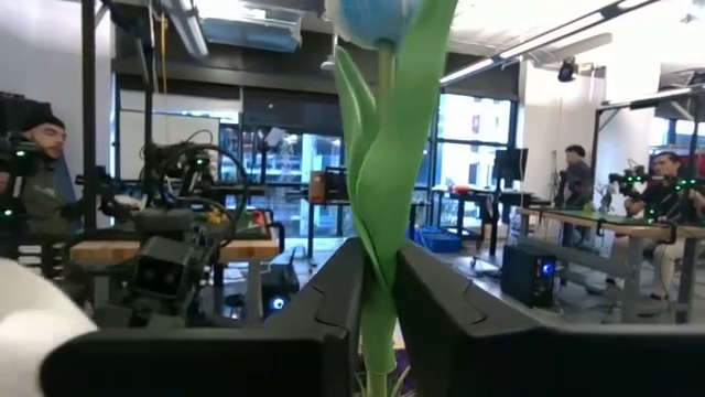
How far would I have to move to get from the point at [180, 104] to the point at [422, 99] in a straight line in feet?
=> 14.7 feet
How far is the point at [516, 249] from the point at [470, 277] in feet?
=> 2.1 feet
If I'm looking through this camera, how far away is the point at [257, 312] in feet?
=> 5.1 feet
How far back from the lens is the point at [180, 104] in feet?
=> 13.1 feet
